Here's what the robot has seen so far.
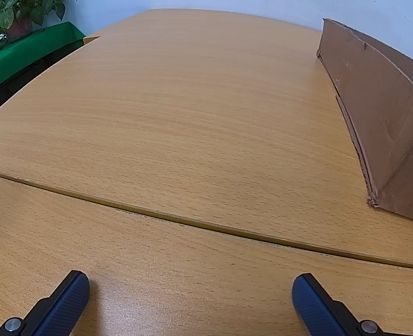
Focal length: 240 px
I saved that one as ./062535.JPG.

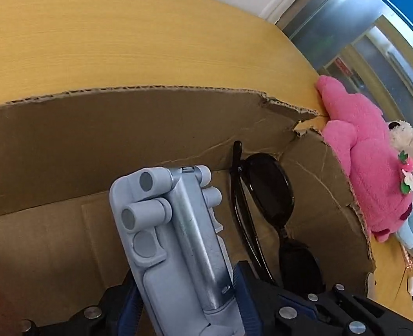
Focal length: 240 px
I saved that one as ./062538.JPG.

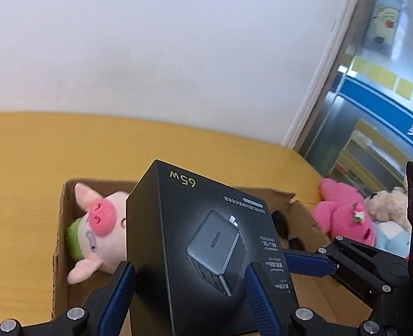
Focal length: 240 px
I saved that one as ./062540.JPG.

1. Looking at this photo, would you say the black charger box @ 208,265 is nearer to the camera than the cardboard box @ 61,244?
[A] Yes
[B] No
A
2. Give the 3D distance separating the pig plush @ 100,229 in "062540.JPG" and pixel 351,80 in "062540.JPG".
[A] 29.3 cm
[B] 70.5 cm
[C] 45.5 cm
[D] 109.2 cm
D
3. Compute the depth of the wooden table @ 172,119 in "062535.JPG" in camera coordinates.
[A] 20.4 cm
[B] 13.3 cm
A
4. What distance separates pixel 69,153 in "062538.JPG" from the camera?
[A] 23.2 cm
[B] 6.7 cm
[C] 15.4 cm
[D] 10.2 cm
D
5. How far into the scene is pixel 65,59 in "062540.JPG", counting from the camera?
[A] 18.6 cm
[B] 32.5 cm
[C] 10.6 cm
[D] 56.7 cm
D
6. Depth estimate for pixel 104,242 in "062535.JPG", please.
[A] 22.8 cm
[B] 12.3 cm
B
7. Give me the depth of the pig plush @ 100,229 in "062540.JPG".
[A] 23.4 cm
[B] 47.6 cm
A
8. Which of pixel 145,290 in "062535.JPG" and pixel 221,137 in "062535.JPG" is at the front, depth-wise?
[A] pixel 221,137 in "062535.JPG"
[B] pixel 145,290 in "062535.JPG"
B
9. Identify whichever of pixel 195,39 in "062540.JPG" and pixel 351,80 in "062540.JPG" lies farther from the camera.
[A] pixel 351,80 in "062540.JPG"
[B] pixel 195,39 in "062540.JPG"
A
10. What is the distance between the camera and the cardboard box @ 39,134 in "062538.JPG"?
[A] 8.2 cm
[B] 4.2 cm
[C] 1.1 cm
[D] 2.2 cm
A
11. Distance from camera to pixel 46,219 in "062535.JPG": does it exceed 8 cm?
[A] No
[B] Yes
B
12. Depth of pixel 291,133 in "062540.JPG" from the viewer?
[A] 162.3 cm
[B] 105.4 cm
B
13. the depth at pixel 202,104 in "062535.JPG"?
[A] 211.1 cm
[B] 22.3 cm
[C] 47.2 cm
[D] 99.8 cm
B
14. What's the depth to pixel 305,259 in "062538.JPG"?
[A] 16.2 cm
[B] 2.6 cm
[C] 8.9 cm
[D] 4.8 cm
A
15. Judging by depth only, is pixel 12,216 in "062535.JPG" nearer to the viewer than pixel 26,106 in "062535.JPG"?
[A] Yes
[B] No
A
